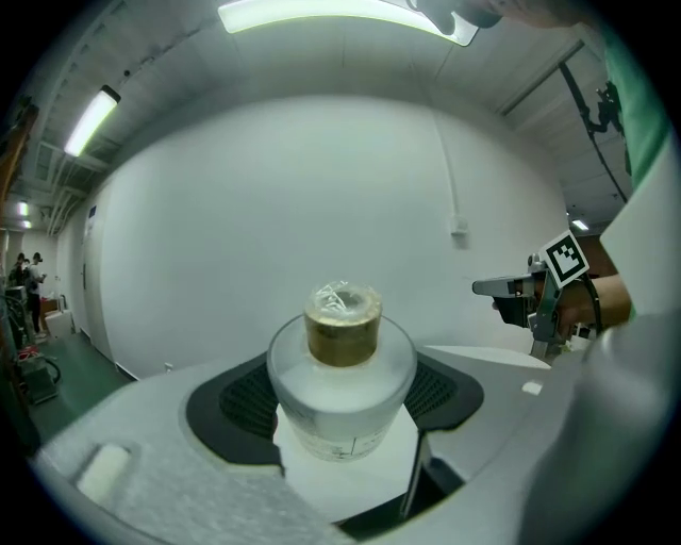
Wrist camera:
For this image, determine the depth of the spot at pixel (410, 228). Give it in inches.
Roughly 28.2in
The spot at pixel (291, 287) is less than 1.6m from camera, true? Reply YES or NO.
YES
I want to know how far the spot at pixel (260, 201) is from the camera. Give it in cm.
Roughly 69.4cm
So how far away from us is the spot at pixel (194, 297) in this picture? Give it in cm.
Roughly 68.1cm
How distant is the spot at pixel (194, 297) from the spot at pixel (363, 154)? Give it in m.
Roughly 1.162m
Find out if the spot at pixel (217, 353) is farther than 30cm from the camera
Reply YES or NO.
YES
